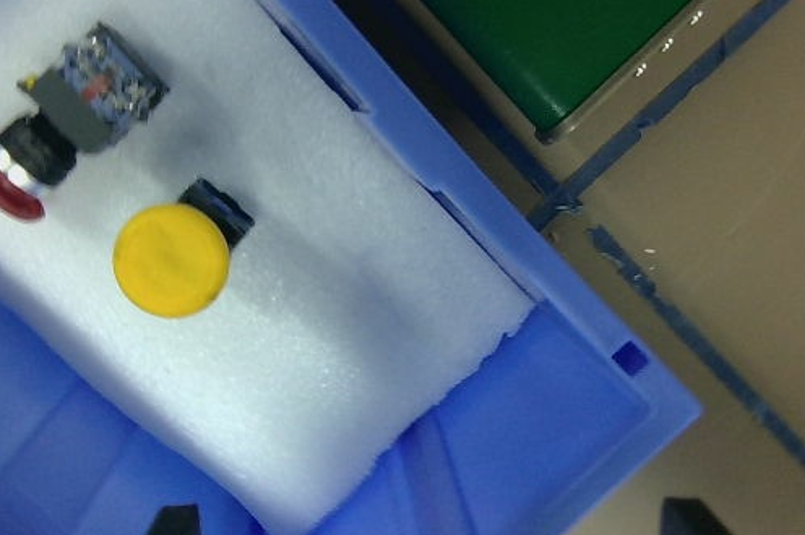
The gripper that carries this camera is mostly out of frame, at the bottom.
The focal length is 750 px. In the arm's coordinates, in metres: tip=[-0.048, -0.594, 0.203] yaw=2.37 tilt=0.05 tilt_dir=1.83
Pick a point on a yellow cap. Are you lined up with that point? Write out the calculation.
Yellow cap: pixel (169, 252)
Going straight down, the gripper lands at: (378, 321)
Offset right in the image ≈ -0.075 m
Offset up in the image ≈ 0.044 m
Image right, in the arm's axes = (cos(yaw), sin(yaw)) = (cos(2.37), sin(2.37)) = (-0.717, 0.697)
Image up, in the arm's axes = (-sin(yaw), cos(yaw)) = (-0.697, -0.717)
Move = offset right × image right + offset up × image up = -0.075 × (-0.717, 0.697) + 0.044 × (-0.697, -0.717) = (0.023, -0.084) m
Target = tip + move = (-0.048, -0.594) + (0.023, -0.084) = (-0.025, -0.678) m
Length of the move = √(0.023² + (-0.084)²) = 0.087 m
Lined up (within 0.02 m)? 0.087 ≥ 0.02, so no
